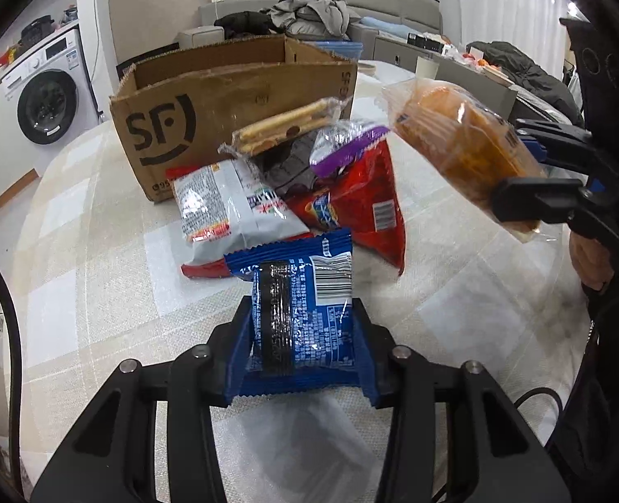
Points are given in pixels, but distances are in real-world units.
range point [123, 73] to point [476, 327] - 104 in.
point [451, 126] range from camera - 3 in.
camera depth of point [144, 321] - 6 in.
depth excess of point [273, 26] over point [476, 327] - 47 in.
